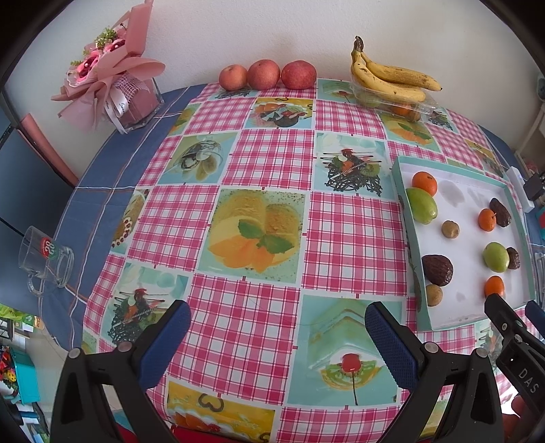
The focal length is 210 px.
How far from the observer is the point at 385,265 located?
0.207 meters

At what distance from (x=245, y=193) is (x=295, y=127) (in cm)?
15.1

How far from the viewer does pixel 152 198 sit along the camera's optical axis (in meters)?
0.289

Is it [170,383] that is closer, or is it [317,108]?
[170,383]

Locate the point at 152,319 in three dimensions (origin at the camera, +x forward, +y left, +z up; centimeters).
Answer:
(19.7, 14.1, -11.1)

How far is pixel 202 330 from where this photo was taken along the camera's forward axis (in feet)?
0.621

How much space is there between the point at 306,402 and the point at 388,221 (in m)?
0.223

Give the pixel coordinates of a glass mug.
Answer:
[47,259]

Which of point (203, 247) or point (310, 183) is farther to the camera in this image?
point (310, 183)

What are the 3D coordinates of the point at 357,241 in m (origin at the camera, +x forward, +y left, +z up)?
(0.224, -0.097, -0.022)

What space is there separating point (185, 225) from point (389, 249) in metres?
0.254

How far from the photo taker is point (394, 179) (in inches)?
10.05

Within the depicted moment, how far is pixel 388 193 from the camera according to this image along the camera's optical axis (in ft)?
0.823

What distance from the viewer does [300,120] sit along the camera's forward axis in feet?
1.085

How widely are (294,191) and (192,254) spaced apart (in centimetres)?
15.0

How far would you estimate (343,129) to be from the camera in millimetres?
310

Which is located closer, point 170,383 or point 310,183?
point 170,383

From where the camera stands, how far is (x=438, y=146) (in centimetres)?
28.4

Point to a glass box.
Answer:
(119, 85)
